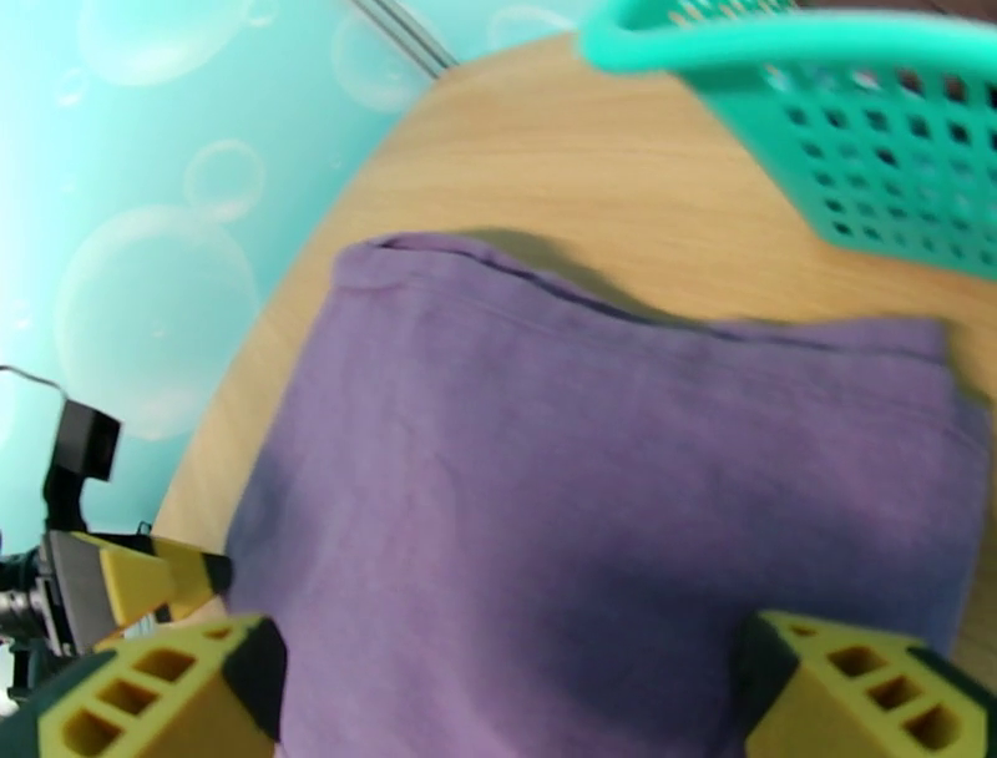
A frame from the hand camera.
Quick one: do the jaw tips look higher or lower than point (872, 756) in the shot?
higher

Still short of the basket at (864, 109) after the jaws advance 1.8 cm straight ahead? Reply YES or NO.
YES

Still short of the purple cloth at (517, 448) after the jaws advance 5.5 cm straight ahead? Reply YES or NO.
YES

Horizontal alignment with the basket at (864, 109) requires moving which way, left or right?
right

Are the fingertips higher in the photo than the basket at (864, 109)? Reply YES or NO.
NO

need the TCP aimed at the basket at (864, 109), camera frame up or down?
up

